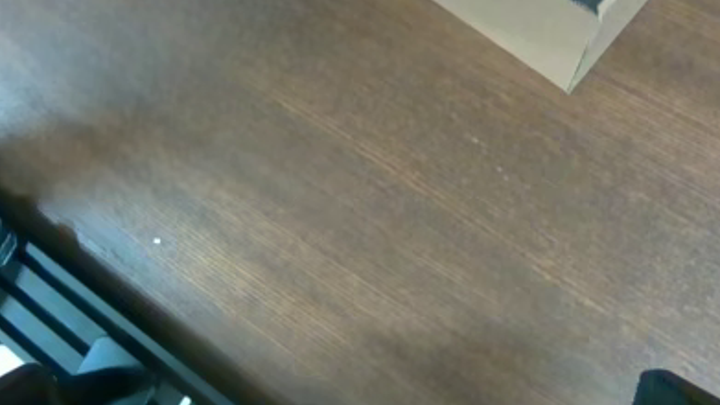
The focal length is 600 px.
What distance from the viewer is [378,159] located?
340mm

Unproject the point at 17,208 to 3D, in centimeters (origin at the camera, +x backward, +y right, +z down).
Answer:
(-38.8, -22.6, 0.4)

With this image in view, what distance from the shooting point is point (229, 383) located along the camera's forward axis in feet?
1.127

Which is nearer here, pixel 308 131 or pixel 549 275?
pixel 549 275

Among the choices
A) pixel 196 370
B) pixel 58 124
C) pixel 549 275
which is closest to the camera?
pixel 549 275

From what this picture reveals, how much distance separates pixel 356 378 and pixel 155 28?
25.3 centimetres

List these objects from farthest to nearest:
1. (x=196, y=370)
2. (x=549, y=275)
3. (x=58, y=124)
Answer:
(x=58, y=124), (x=196, y=370), (x=549, y=275)

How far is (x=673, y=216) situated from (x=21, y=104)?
0.407m

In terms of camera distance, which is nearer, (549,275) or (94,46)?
(549,275)

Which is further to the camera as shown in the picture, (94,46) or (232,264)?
(94,46)

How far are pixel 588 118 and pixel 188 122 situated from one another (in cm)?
23.4

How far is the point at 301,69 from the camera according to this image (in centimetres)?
35.7

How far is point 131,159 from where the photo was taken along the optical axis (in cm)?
37.5

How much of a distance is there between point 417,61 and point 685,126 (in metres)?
0.145

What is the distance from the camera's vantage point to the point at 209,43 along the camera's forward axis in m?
0.373

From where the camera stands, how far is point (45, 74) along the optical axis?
1.303 feet

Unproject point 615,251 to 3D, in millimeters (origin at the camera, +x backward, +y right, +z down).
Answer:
(-308, 130, 25)

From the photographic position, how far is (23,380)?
0.280 ft

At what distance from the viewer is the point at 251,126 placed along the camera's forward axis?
0.359 m

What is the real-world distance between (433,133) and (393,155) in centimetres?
2.6

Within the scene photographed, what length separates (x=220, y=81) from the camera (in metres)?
0.367

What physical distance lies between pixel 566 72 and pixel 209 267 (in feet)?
0.741

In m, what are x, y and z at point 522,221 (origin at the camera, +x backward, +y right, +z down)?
(-0.319, 0.086, 0.010)
